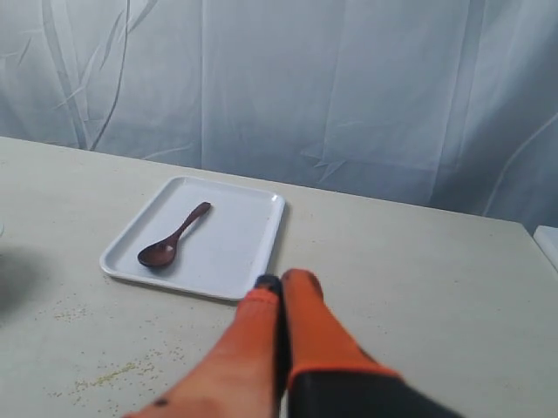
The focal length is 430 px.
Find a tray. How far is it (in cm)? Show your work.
Location: (225, 248)
Edge pixels: (131, 223), (271, 250)
Apparent span = √((271 - 131)² + (250 - 223)²) = 143 px
Physical span ≈ 19.3 cm
Distance from the camera = focal length × physical span / apparent span = 430 × 19.3 / 143 = 58.0 cm
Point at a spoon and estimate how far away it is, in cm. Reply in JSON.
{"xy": [159, 254], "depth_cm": 52.6}
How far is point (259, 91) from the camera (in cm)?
80.1
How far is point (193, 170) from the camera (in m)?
0.759
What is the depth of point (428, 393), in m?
0.418
